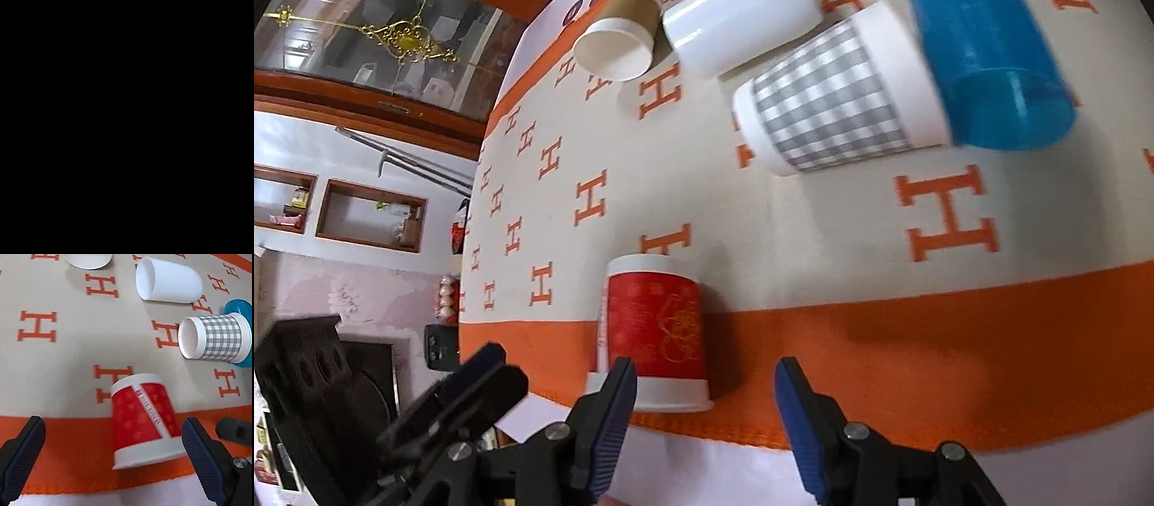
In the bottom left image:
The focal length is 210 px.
Width-wise, the red paper cup located at column 142, row 420 comes in at 5 centimeters.
Comparing the red paper cup located at column 142, row 420 and the white cup located at column 168, row 285, the more distant object is the white cup.
In camera coordinates, the grey checked cup located at column 213, row 343 has a depth of 23 centimeters.
